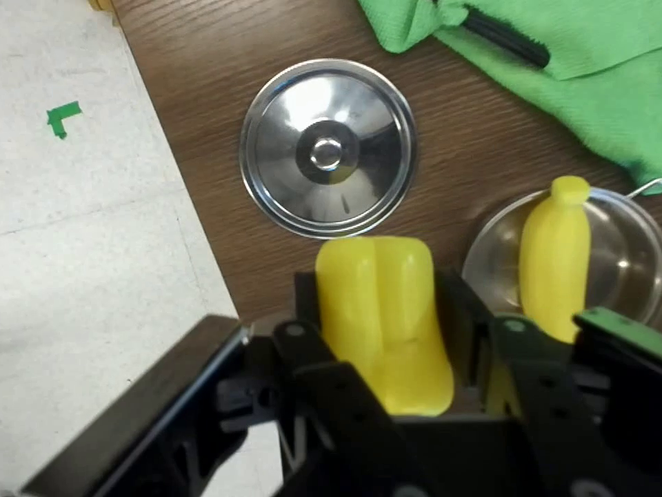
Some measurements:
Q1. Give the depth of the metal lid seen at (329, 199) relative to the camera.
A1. 0.280 m

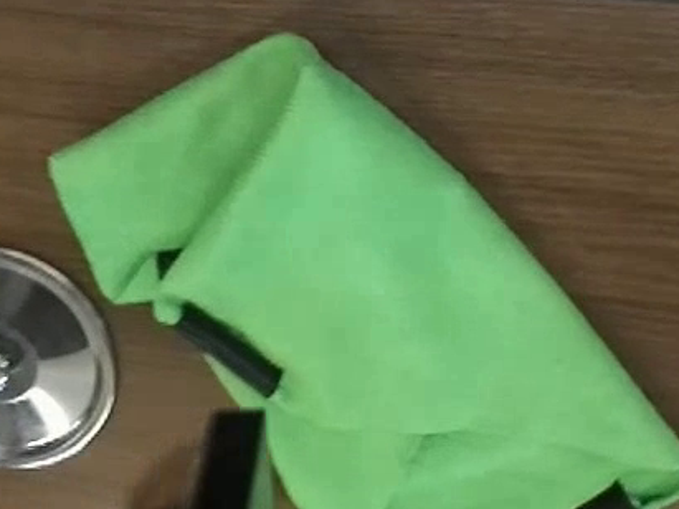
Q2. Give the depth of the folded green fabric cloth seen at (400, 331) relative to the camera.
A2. 0.444 m

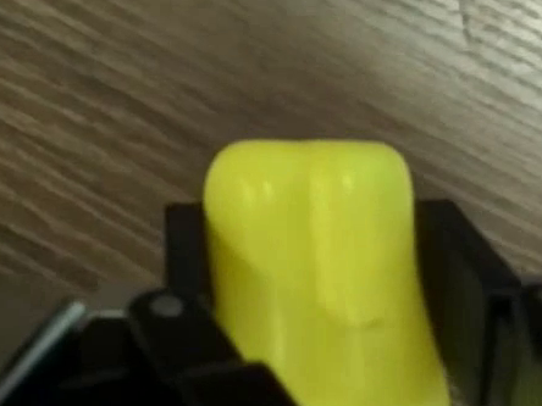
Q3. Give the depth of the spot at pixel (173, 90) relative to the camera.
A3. 0.189 m

